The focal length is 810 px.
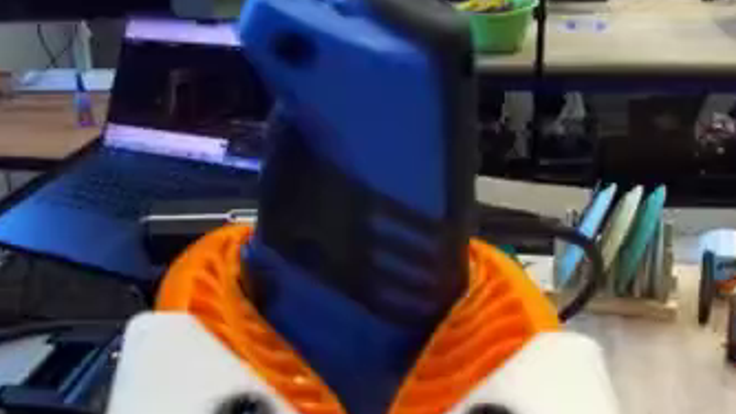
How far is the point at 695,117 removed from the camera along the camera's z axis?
2693 millimetres

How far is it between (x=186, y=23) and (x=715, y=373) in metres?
0.816

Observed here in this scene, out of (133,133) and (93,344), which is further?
(133,133)

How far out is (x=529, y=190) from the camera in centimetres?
122.9

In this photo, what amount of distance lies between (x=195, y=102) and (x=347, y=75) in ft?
3.285

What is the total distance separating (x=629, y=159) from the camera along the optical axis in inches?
104.29

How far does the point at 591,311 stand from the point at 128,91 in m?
0.741

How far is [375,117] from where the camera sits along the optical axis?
0.159m

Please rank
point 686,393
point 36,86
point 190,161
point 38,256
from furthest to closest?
point 36,86, point 190,161, point 38,256, point 686,393

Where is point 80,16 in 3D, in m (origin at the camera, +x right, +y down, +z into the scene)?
(-0.681, -0.451, 1.895)

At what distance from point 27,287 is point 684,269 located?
2149 millimetres

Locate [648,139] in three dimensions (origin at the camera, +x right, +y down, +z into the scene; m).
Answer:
(0.922, -0.221, 2.663)

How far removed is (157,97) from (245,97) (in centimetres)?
15.5

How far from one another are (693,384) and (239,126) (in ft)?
2.148

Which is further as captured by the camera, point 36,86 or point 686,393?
point 36,86

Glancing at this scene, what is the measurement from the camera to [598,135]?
2.746 m

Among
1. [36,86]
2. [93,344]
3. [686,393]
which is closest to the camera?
[93,344]

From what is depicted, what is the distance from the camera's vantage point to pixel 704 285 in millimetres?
794

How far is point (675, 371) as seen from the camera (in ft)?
2.316

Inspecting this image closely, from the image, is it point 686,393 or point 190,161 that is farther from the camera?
point 190,161

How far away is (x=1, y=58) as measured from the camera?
2446 millimetres

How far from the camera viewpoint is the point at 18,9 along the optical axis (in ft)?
6.231

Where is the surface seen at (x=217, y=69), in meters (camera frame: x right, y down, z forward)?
(-0.208, -0.190, 1.108)
